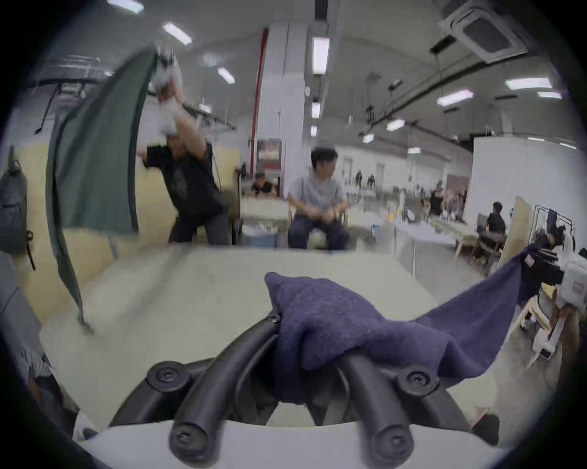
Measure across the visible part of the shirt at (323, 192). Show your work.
Physical size ≈ 50.5 cm
Endpoints: (294, 180), (342, 201)
Size in pixels = √((342 - 294)² + (201 - 180)²) = 52 px
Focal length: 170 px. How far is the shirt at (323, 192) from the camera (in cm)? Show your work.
Depth = focal length · physical size / size in pixels = 170 · 50.5 / 52 = 165.1 cm
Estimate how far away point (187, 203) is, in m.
1.059
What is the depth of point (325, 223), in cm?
160.2
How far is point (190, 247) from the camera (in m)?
1.072
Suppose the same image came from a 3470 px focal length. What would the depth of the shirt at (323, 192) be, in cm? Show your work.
Depth = focal length · physical size / size in pixels = 3470 · 50.5 / 52 = 3369.9 cm
